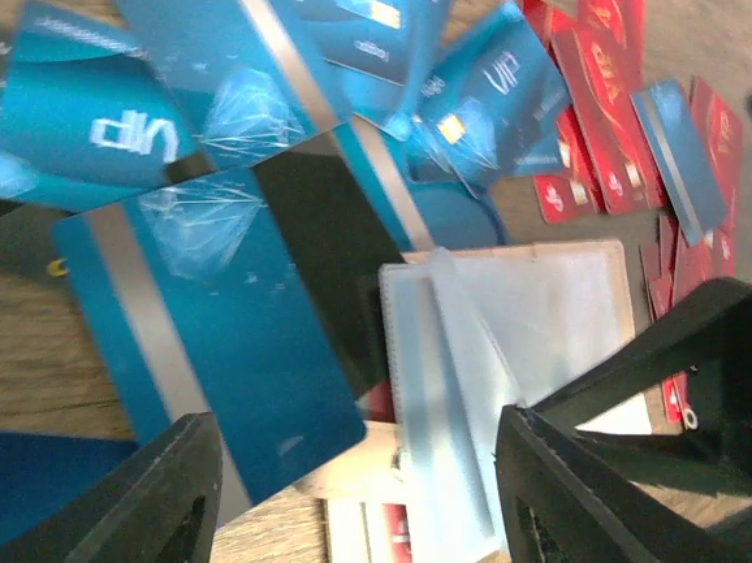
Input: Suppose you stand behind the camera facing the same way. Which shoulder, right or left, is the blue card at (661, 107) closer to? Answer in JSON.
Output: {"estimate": "right"}
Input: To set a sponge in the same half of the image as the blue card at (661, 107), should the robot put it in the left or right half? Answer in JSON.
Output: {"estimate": "right"}
